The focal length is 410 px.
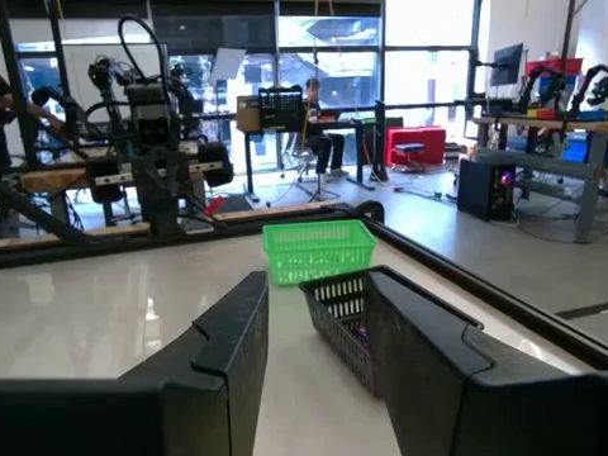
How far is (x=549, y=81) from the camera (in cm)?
311.4

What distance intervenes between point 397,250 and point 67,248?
546mm

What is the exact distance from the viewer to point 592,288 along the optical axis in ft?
7.485

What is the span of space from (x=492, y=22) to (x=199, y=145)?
4.582 m

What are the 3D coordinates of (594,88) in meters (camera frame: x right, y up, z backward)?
(1.939, 0.935, -2.795)

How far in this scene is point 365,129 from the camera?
4.686 m

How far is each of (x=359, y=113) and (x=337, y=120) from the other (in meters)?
0.356

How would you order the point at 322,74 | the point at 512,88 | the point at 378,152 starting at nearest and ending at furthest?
the point at 512,88 → the point at 322,74 → the point at 378,152

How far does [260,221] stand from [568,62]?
3.297 metres

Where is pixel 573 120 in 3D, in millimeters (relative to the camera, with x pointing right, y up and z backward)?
(1738, 693, -2706)

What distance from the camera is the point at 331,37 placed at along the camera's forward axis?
432.2 cm

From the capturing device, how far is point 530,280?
2.405 m

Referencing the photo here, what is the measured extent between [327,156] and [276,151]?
23.51 inches

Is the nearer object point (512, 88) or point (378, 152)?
point (512, 88)

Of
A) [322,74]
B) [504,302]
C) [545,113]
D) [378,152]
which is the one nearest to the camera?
[504,302]

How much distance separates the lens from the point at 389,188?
449.2 centimetres

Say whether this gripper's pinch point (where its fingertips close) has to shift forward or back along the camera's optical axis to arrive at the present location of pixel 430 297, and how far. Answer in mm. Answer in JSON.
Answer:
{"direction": "forward", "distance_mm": 302}

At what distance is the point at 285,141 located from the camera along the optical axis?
4192 mm

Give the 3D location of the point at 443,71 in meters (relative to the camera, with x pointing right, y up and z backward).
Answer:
(1.613, 1.810, -4.791)

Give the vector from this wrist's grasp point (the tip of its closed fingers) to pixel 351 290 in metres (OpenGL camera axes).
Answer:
(0.047, -0.053, -0.356)

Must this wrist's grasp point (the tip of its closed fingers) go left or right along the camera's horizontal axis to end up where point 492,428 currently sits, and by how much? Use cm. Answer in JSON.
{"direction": "right", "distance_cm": 1.9}

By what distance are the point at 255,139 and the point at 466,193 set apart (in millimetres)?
2047

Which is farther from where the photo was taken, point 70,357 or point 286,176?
point 286,176

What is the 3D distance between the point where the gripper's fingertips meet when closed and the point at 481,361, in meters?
0.050

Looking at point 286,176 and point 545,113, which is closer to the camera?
point 545,113

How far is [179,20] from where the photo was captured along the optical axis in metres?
3.825

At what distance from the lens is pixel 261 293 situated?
0.298 ft
